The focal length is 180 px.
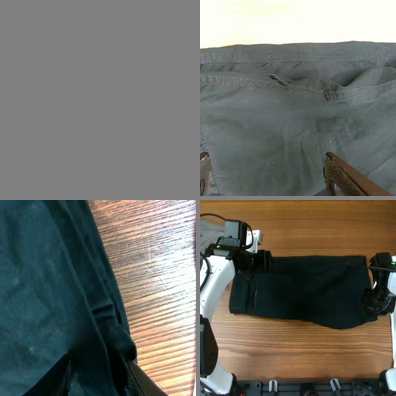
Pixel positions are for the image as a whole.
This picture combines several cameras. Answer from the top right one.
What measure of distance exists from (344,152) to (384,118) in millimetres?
93

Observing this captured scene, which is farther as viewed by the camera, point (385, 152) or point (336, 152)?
point (385, 152)

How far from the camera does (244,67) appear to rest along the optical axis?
197 mm

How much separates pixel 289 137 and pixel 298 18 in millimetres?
154

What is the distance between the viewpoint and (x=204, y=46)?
17.3cm

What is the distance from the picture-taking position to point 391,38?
32.0 centimetres

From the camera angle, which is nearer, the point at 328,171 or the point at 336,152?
the point at 328,171

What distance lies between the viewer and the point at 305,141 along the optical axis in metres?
0.244

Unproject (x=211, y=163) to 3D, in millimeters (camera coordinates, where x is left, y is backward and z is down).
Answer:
(96, -184, 73)

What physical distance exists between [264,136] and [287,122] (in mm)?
35

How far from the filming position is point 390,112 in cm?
31.7

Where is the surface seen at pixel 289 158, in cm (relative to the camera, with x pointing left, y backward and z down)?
(1.2, -23.1, 7.9)

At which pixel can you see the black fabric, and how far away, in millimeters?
(274,109), 218 millimeters

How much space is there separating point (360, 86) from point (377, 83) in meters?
0.039

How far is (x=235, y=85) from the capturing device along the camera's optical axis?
18.9 cm

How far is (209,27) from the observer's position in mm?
175

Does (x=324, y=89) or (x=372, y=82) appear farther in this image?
(x=372, y=82)

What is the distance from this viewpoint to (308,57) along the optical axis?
0.240m
